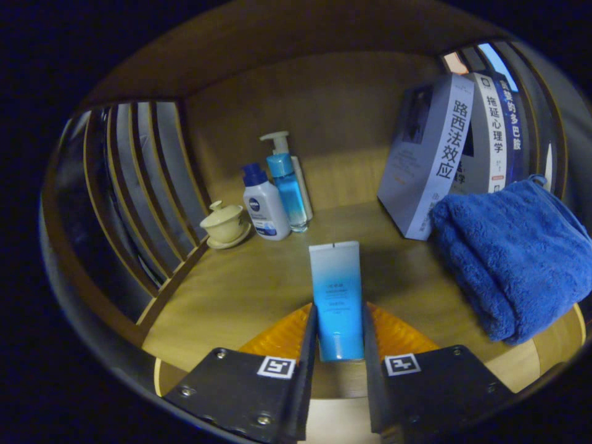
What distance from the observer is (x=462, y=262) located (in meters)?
0.12

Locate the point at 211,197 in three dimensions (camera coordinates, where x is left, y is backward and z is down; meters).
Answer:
(0.183, -0.407, -0.061)

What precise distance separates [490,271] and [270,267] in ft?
0.80

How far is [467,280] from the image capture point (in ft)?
0.37

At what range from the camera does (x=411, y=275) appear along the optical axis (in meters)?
0.17

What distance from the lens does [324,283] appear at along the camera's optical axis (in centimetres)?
13.6

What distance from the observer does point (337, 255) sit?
0.14m

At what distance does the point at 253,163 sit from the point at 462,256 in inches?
11.29

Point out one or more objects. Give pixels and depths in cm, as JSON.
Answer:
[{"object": "blue tube", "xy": [335, 296], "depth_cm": 12.8}, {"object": "wooden countertop", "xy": [237, 296], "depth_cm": 22.3}]

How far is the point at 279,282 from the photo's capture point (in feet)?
0.75

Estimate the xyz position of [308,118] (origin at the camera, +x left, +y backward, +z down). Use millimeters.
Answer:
(-11, -311, -208)

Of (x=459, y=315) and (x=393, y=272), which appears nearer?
(x=459, y=315)

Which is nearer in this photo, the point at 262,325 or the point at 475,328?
the point at 475,328

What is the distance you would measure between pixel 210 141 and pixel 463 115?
0.41 m

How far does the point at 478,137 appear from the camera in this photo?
0.14 m

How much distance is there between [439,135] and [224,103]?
36.8 centimetres

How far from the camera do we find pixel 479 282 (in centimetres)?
9.6

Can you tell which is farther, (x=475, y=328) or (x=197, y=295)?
(x=197, y=295)
